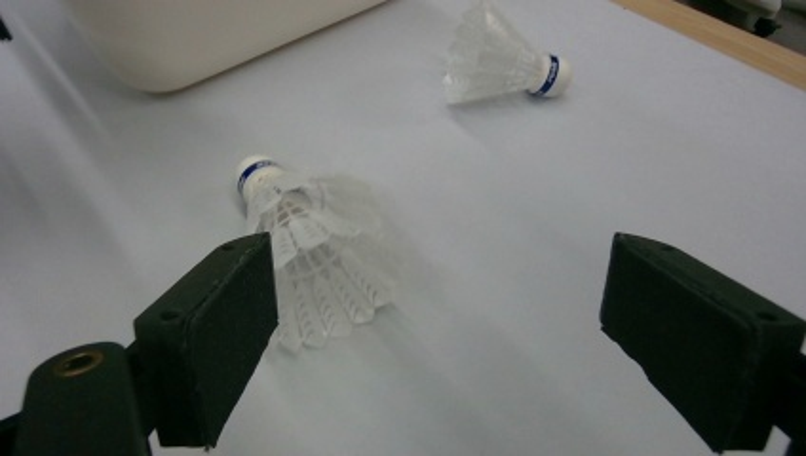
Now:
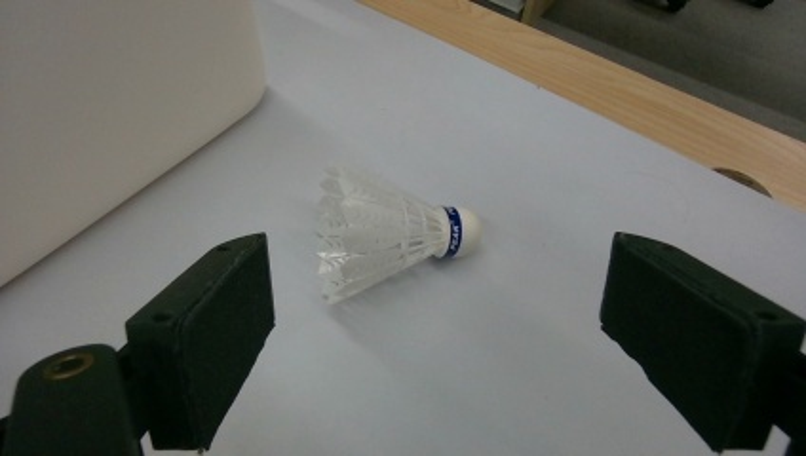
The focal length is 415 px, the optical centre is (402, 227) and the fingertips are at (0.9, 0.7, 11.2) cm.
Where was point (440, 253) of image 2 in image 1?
[538, 86]
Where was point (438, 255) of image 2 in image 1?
[533, 90]
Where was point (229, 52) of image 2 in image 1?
out of view
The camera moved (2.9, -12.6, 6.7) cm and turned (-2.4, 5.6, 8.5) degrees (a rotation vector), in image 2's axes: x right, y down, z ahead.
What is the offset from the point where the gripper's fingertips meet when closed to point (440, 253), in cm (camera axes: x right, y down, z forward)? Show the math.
In image 1: (538, 86)
Lens distortion: small
Without the rotation = (538, 86) rotated by (2.4, -5.6, -8.5) degrees = (473, 55)
Parallax in y = 55 − 253 = -198 px
Pixels from centre = 55 − 227 = -172 px
Depth = (focal length × move down − pixels from centre × move ahead) / parallax = (415 × (-12.6) − (-172) × 6.7) / (-198) = (-5229 − (-1152.4)) / (-198) = -4076.6 / (-198) = 20.6 cm
Right of the camera = (x − centre x) × depth / focal length = (440 − 402) × 20.6 / 415 = 1.9 cm
Down from the camera = (y − centre y) × depth / focal length = (253 − 227) × 20.6 / 415 = 1.3 cm
From the fingertips = (right, down, depth) − fingertips = (1.9, 1.3, 20.6) − (0.9, 0.7, 11.2) = (1.0, 0.6, 9.4) cm
Would closing now pinch that exact spot? no
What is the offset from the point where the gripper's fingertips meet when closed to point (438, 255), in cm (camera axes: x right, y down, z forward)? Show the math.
In image 1: (533, 90)
Lens distortion: small
Without the rotation = (533, 90) rotated by (2.4, -5.6, -8.5) degrees = (469, 59)
Parallax in y = 59 − 255 = -196 px
Pixels from centre = 59 − 227 = -168 px
Depth = (focal length × move down − pixels from centre × move ahead) / parallax = (415 × (-12.6) − (-168) × 6.7) / (-196) = (-5229 − (-1125.6)) / (-196) = -4103.4 / (-196) = 20.9 cm
Right of the camera = (x − centre x) × depth / focal length = (438 − 402) × 20.9 / 415 = 1.8 cm
Down from the camera = (y − centre y) × depth / focal length = (255 − 227) × 20.9 / 415 = 1.4 cm
From the fingertips = (right, down, depth) − fingertips = (1.8, 1.4, 20.9) − (0.9, 0.7, 11.2) = (0.9, 0.7, 9.7) cm
Would closing now pinch that exact spot? no
